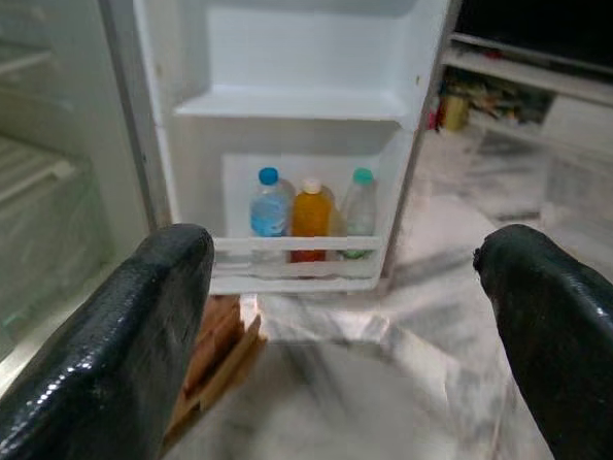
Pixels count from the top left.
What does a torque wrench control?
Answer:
How tightly a bolt is turned
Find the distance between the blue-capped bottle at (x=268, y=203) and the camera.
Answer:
65.6 centimetres
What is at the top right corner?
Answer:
A dark, black surface sits above a pale shelf there.
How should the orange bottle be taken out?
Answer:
Grip it gently around its upper body and lift it straight up until it clears the door rail.
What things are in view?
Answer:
An open fridge with bottles in its door, a marble-patterned floor, some brown objects on the floor, a cluttered shelf, and two black gripper fingers.
